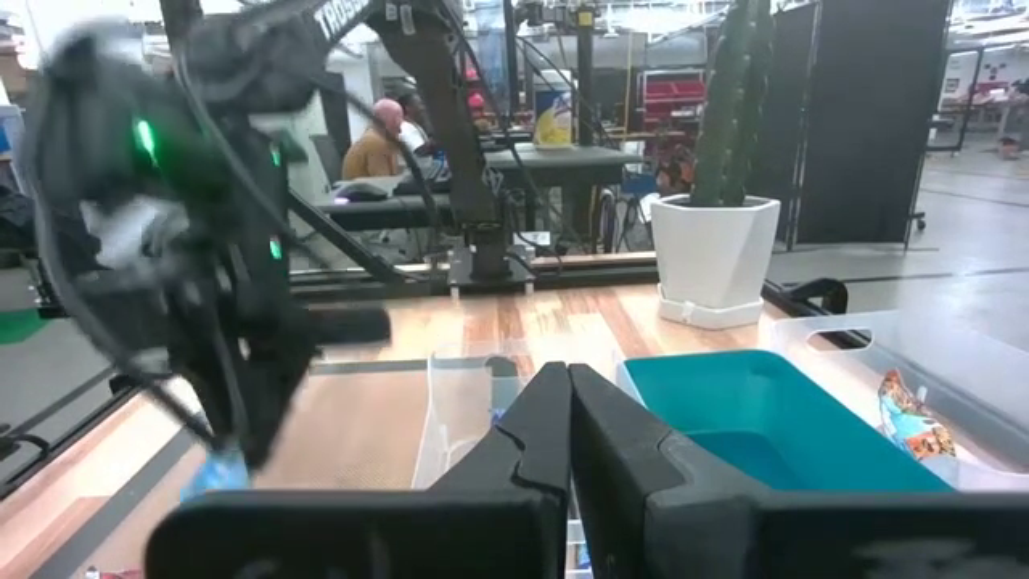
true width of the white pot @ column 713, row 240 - 12.6 centimeters
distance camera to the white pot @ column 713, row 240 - 58.8 centimeters
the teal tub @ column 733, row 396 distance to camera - 40.6 centimeters
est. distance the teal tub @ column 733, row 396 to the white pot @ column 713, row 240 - 23.5 centimeters
